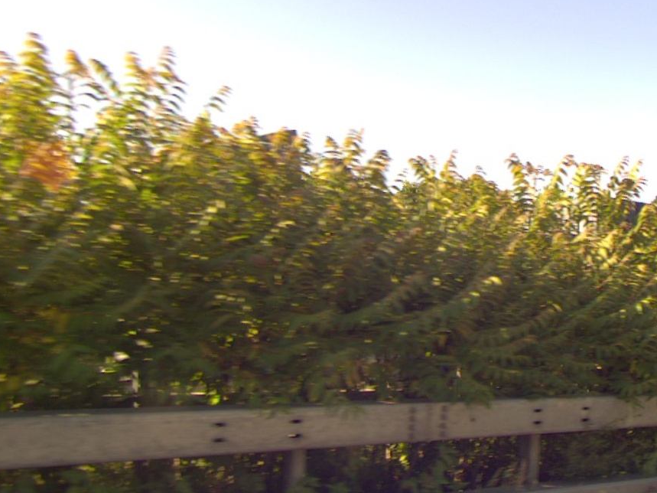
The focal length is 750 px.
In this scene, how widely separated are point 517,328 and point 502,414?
1.94 feet

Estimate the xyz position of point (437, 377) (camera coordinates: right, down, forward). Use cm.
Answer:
(50, 57, 340)

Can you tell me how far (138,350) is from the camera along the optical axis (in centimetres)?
314

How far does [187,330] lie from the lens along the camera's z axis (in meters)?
3.29

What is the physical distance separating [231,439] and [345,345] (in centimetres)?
62

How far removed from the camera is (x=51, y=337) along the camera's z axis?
2.97 metres

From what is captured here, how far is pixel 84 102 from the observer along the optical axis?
3.98m

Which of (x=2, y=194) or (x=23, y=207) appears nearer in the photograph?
(x=2, y=194)

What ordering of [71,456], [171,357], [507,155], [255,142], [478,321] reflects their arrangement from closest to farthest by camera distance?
[71,456], [171,357], [478,321], [255,142], [507,155]

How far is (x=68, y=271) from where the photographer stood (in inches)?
119

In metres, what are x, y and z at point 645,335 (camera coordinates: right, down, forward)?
(1.70, 0.45, 3.85)

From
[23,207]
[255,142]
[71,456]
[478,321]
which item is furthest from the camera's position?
[255,142]

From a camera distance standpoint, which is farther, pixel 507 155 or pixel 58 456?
pixel 507 155

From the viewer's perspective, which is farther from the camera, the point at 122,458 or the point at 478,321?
the point at 478,321

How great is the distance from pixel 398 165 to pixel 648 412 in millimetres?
2373

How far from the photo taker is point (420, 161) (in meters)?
5.33

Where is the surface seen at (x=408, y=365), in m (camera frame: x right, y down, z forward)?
(0.39, 0.55, 3.60)

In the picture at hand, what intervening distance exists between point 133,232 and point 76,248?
0.24m

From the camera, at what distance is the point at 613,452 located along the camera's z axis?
4243mm

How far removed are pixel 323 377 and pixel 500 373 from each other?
957 mm

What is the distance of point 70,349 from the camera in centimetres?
295

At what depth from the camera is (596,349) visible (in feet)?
13.1

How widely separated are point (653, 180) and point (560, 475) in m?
2.36
